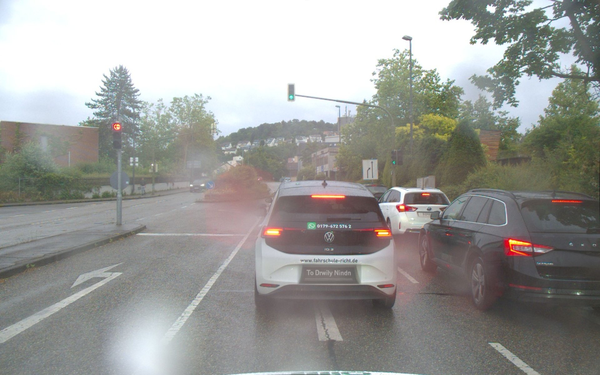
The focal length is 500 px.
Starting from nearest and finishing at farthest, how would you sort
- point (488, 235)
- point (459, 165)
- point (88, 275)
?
point (488, 235), point (88, 275), point (459, 165)

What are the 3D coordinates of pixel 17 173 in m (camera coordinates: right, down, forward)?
(-22.43, -0.83, 39.31)

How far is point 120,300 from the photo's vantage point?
6.67 metres

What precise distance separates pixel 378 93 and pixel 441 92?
7.17 meters

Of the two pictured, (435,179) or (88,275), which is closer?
(88,275)

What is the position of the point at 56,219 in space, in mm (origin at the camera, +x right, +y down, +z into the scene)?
(-10465, 1420, 21242)

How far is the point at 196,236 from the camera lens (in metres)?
14.4

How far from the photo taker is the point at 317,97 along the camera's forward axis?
29.5 meters

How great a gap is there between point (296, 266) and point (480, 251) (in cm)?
248

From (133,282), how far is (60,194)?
37.6 m

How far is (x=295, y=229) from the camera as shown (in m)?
5.84

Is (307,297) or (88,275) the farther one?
(88,275)

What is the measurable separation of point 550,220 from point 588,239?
0.43 m

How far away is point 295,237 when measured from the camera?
581 centimetres

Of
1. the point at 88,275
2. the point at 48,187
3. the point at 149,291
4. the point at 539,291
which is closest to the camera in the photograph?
the point at 539,291

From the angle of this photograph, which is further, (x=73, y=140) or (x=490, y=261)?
(x=73, y=140)

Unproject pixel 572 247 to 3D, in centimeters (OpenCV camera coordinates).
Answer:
(289, 65, 545)

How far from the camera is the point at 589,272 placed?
5.43 metres

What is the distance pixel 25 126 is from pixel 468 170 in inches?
2702

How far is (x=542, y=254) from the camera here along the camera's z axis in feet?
18.1

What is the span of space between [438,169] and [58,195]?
3045 centimetres

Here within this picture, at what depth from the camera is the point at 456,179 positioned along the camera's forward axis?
1018 inches

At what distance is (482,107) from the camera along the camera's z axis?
256ft
